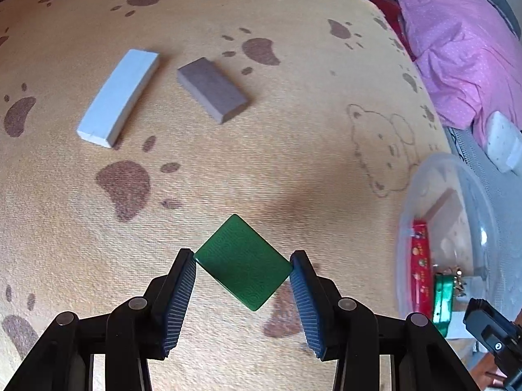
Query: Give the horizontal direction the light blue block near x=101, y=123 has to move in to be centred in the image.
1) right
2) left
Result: 1) right
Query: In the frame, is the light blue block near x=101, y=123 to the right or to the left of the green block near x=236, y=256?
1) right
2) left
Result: 2) left
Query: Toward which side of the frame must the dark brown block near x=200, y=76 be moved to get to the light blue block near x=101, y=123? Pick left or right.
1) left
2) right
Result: 1) left
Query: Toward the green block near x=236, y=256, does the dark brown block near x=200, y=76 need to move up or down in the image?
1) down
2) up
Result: 1) down
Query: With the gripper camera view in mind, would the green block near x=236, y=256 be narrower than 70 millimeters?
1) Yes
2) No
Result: 1) Yes
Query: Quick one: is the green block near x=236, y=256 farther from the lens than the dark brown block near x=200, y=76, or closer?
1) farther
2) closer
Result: 2) closer
